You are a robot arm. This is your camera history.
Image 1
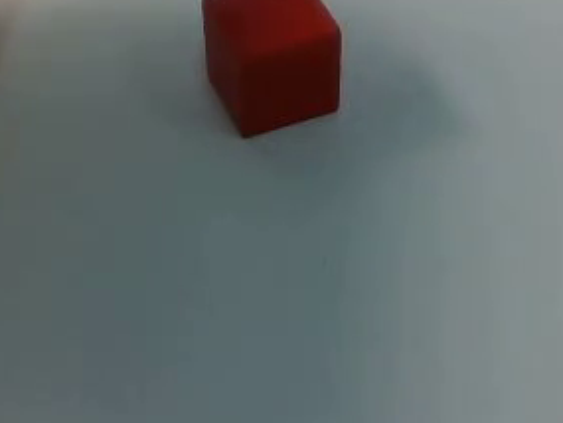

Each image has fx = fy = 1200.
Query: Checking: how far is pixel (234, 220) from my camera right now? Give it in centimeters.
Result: 52.4
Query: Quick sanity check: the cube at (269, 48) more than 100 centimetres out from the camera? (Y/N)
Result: N.
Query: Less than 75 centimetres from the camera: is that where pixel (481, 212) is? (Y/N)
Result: Y.
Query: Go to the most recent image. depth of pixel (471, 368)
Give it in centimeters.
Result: 47.0
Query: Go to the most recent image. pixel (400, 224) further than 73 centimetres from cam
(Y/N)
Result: N.
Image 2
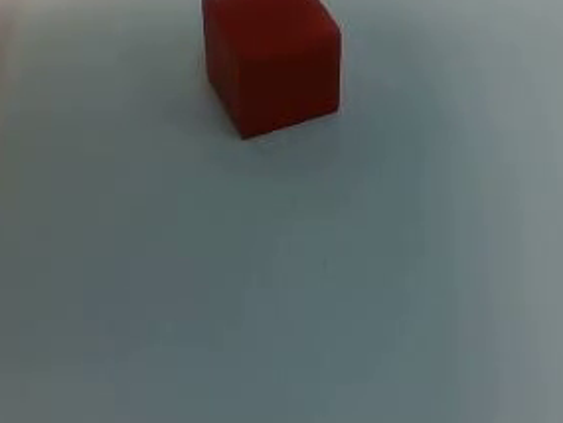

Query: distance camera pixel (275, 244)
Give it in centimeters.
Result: 51.5
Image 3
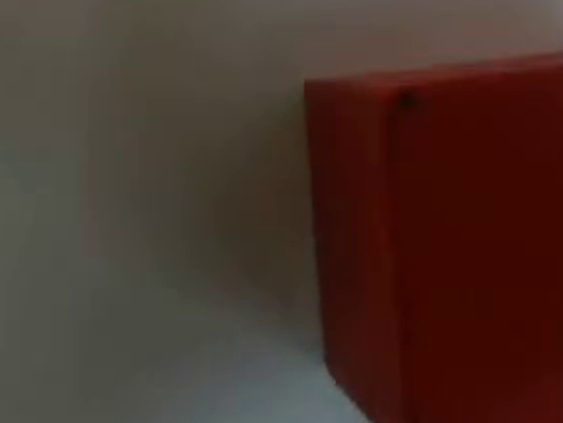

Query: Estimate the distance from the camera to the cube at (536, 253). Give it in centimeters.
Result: 15.9
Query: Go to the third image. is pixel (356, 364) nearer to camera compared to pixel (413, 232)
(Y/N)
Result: N.
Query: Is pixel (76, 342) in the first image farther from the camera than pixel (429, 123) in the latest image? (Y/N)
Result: Y.
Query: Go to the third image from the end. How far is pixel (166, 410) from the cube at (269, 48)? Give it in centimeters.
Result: 16.7
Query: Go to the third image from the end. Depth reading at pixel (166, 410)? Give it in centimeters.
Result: 45.9
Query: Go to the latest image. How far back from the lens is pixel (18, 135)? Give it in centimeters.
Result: 19.5
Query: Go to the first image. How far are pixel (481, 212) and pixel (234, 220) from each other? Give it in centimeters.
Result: 10.6
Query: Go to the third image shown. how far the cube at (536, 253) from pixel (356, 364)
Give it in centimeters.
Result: 3.7
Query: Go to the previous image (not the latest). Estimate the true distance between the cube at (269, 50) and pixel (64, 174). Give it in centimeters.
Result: 11.0
